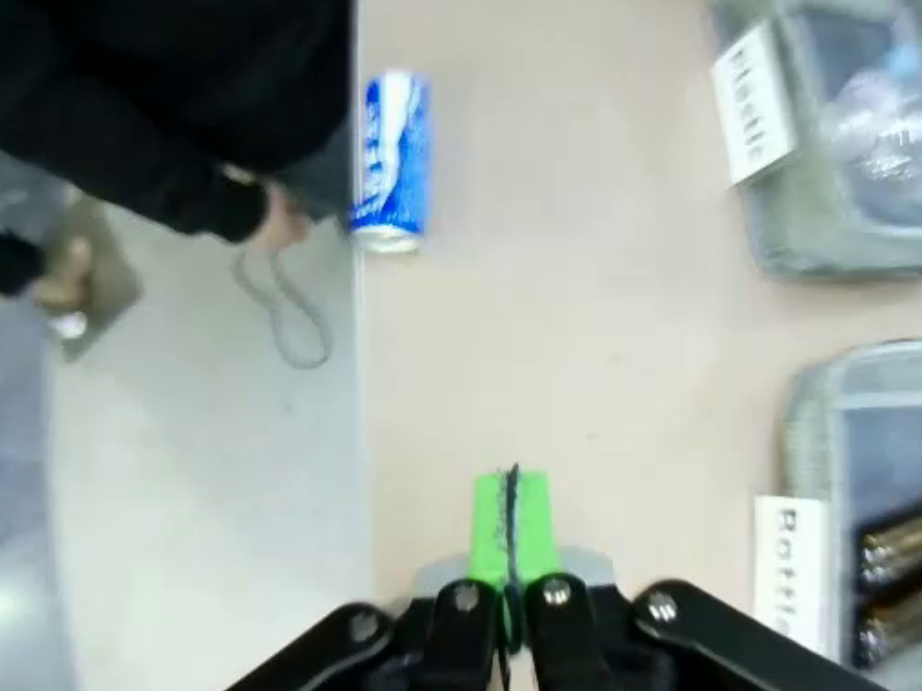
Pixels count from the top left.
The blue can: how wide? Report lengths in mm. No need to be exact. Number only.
49

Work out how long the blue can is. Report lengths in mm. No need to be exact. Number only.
140

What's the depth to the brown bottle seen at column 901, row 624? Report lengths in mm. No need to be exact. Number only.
390

